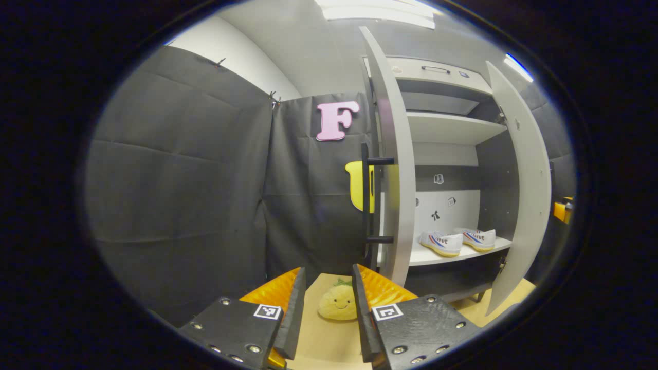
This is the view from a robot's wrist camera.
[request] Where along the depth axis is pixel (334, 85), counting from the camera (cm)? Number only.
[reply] 223.5
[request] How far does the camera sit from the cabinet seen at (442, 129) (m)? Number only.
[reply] 0.480
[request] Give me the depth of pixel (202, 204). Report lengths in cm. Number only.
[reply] 65.4
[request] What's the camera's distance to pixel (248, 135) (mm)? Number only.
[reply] 927
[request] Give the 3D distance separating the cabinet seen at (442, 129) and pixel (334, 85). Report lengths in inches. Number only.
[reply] 96.3
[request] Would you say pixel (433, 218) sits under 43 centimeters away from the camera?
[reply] no
